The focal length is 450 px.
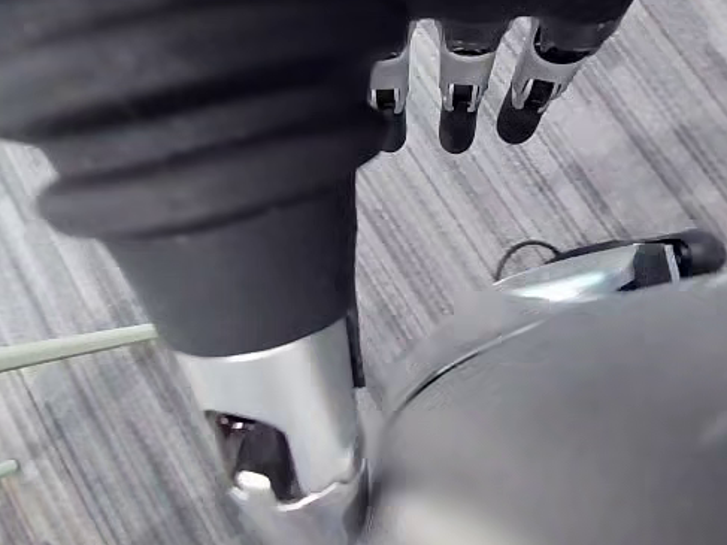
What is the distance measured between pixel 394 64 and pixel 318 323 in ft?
0.347

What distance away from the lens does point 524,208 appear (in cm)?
59.3

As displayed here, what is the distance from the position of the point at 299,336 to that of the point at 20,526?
1.115 meters

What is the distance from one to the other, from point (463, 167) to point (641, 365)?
1.801 feet

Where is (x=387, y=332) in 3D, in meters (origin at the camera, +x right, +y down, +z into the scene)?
(0.035, 0.085, 0.649)

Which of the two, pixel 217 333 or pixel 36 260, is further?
pixel 36 260

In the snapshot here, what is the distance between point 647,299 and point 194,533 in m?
0.823

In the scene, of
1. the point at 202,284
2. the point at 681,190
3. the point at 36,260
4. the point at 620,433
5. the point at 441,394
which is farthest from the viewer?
the point at 36,260

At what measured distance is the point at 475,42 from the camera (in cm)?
13.0

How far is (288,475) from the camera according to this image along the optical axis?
0.257ft

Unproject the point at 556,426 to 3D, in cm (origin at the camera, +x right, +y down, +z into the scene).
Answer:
(4.2, 3.3, 9.6)

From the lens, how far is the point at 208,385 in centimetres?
7.0

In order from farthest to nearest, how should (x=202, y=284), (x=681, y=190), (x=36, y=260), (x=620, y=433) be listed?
1. (x=36, y=260)
2. (x=681, y=190)
3. (x=620, y=433)
4. (x=202, y=284)

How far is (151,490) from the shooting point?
2.538 ft

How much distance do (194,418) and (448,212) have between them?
521 mm

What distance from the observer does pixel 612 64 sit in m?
0.561

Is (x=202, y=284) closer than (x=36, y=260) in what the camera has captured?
Yes

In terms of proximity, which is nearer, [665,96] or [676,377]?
[676,377]

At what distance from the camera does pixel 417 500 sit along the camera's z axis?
9.4 centimetres

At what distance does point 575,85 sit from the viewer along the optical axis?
57.5 centimetres

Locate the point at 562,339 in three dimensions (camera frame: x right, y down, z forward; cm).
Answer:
(5.6, 1.9, 12.3)

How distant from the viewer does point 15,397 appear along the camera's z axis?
871mm

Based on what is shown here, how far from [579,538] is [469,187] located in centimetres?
57.7
